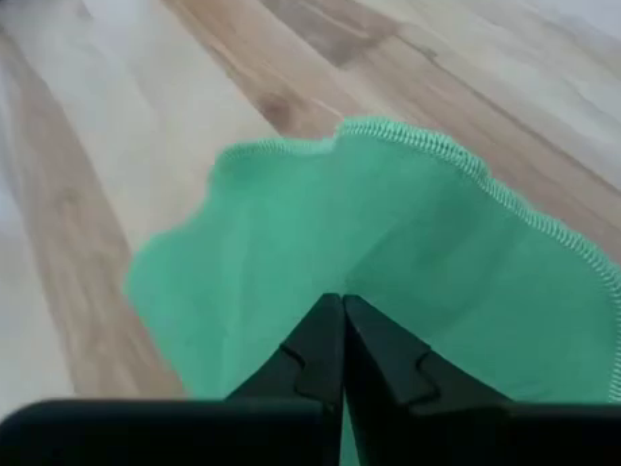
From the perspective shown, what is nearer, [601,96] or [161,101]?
[601,96]

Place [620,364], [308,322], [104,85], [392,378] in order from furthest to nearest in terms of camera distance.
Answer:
[104,85] → [620,364] → [308,322] → [392,378]

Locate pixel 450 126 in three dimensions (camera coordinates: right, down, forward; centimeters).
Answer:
(5.9, -4.5, 18.6)

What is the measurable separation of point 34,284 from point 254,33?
0.176 metres

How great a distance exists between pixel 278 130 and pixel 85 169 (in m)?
0.111

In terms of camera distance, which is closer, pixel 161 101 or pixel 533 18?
pixel 533 18

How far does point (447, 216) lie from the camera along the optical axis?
0.395ft

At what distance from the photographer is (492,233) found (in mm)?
122

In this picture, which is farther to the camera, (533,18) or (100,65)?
(100,65)

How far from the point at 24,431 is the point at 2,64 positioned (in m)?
0.366

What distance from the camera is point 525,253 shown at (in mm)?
122

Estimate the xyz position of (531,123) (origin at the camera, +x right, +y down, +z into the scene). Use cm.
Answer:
(8.8, -4.4, 17.6)

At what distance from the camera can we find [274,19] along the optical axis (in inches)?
9.79

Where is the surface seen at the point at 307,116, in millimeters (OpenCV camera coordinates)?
(-2, -55, 209)

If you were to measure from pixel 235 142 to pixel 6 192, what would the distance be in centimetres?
14.2

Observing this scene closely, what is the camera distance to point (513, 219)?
4.78 inches

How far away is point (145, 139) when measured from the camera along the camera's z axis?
0.766 ft

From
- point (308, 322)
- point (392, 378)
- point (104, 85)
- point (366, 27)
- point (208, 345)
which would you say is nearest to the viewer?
point (392, 378)

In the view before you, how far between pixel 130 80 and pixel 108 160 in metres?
0.058

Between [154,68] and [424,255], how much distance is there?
0.213 meters

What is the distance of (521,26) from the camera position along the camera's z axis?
0.653ft

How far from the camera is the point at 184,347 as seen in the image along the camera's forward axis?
0.167 metres

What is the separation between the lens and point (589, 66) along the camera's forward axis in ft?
0.594
